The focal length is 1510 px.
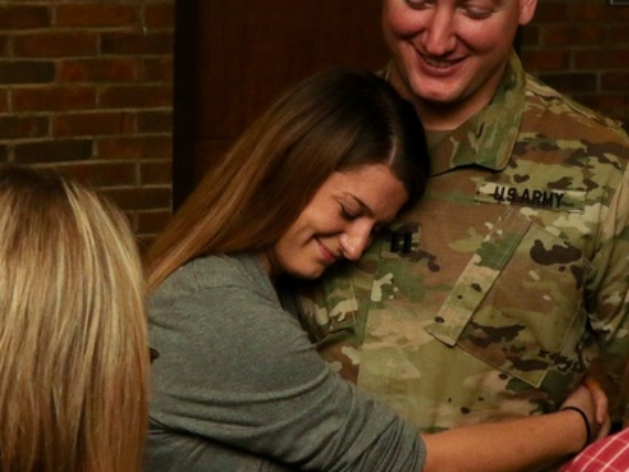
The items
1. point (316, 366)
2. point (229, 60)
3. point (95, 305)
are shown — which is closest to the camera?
point (95, 305)

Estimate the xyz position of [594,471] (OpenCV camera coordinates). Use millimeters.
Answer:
(194, 163, 1031)

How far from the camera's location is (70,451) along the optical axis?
1.41 meters

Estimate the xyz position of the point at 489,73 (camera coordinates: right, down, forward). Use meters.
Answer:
(0.29, -0.27, 2.48)

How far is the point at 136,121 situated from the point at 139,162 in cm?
12

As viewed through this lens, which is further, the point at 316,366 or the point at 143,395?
the point at 316,366

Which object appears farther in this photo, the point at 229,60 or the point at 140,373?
the point at 229,60

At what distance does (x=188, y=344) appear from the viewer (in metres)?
2.16

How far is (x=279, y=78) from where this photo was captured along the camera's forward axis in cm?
470

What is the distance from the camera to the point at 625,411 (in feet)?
8.50

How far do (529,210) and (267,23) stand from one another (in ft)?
7.79

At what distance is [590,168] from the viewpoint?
8.06 feet

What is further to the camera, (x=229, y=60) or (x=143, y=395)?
(x=229, y=60)

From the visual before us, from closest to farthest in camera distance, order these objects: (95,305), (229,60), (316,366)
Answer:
1. (95,305)
2. (316,366)
3. (229,60)

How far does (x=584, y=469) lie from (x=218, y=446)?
1216mm

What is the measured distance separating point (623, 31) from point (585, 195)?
2.82 metres

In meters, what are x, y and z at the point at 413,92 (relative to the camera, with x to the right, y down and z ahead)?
(0.16, -0.24, 2.47)

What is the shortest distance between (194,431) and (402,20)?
74 cm

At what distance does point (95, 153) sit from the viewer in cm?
433

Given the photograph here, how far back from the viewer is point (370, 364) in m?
2.40

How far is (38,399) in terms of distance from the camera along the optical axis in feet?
4.60

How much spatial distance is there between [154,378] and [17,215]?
75 cm

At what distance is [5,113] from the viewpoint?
4192mm
